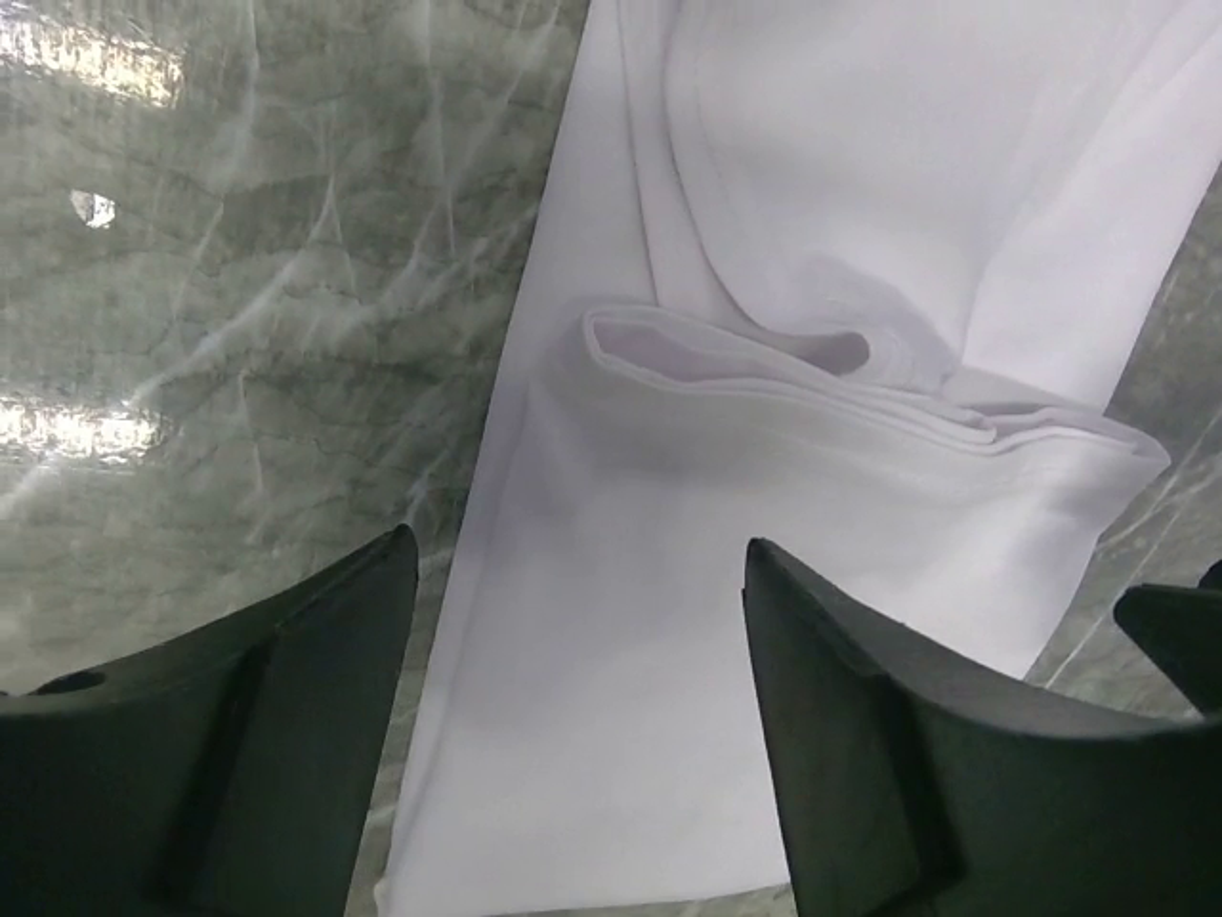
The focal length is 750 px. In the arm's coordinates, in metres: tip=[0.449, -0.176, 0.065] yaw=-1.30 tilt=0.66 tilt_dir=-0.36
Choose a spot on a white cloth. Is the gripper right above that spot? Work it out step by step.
White cloth: at (587, 765)
Going straight down, the gripper lands at: (507, 469)
Offset right in the picture ~ 0.021 m
Offset up in the picture ~ -0.102 m
Picture right, in the arm's axes = (cos(yaw), sin(yaw)) = (cos(-1.30), sin(-1.30)) = (0.267, -0.964)
Picture up, in the arm's axes = (-sin(yaw), cos(yaw)) = (0.964, 0.267)
Move = offset right * picture right + offset up * picture up = 0.021 * (0.267, -0.964) + (-0.102) * (0.964, 0.267) = (-0.093, -0.047) m
New position = tip + move = (0.449, -0.176) + (-0.093, -0.047) = (0.356, -0.223) m
Distance to move = sqrt((-0.093)**2 + (-0.047)**2) = 0.104 m
Lined up (within 0.02 m)? 0.104 >= 0.02, so no
